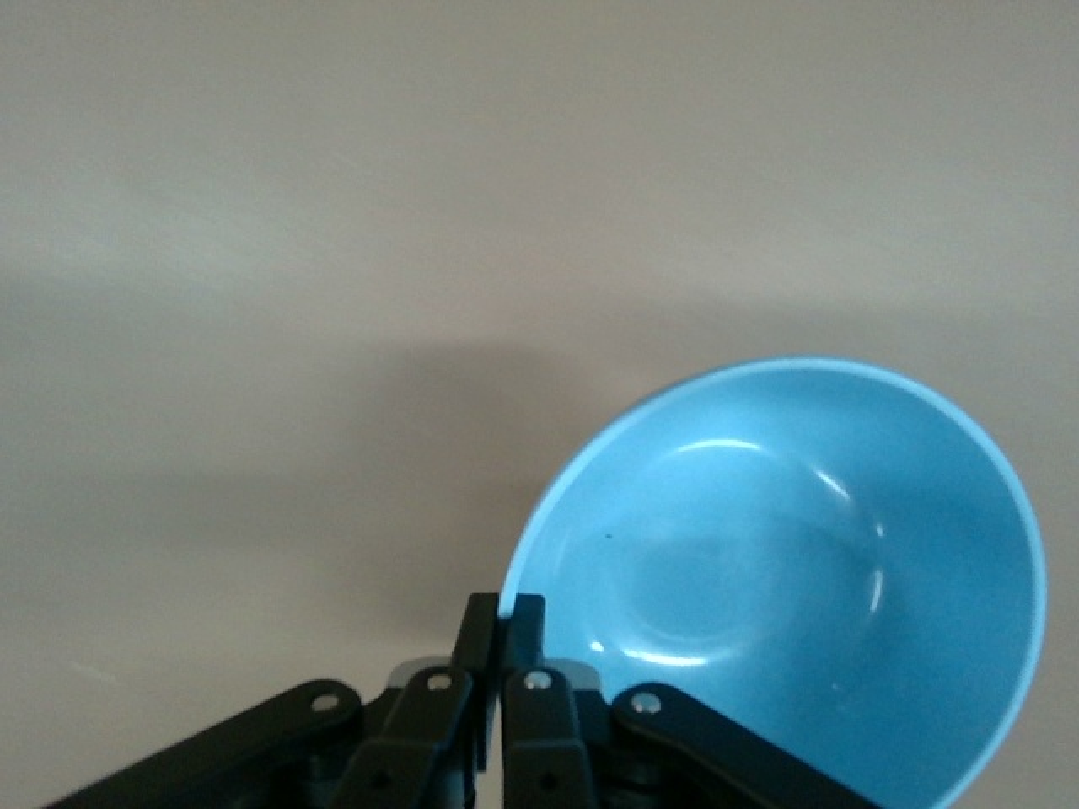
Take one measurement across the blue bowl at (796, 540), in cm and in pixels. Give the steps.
Real span ≈ 12.1 cm
Edges: (570, 463), (1039, 648)
Apparent span = √((1039 - 570)² + (648 - 463)²) = 504 px
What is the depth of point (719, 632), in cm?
19.4
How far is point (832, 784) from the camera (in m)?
0.09
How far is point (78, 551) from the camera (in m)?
0.28
